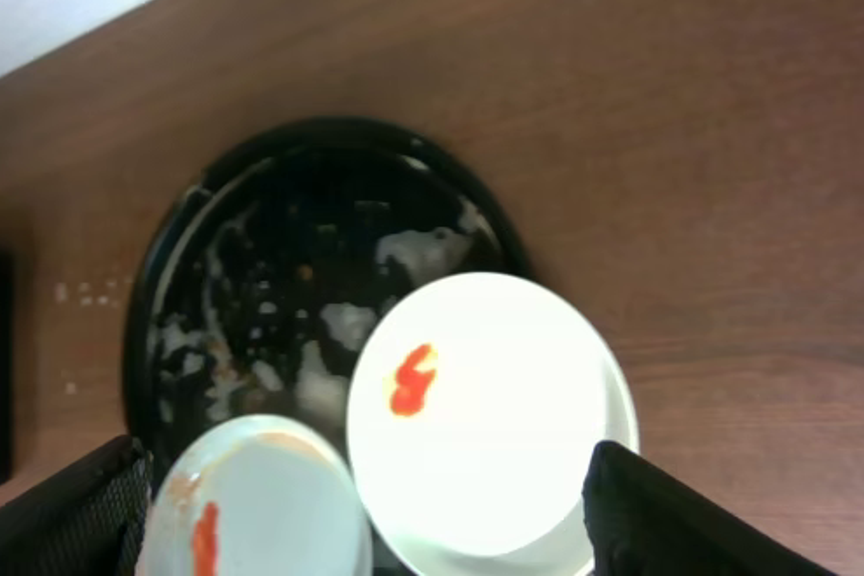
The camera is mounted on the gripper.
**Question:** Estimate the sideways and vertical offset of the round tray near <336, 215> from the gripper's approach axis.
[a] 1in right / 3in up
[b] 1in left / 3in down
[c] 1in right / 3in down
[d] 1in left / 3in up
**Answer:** [b]

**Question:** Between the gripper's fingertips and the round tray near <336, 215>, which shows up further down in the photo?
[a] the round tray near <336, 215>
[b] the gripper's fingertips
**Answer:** [b]

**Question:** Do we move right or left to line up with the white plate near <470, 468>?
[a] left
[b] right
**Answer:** [b]

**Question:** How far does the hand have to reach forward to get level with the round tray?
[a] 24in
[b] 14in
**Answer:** [b]

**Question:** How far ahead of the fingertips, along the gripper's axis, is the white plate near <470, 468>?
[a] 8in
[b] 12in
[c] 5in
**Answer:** [a]

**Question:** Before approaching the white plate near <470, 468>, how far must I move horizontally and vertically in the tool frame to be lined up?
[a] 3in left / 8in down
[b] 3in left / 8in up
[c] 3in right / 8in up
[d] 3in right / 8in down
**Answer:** [d]

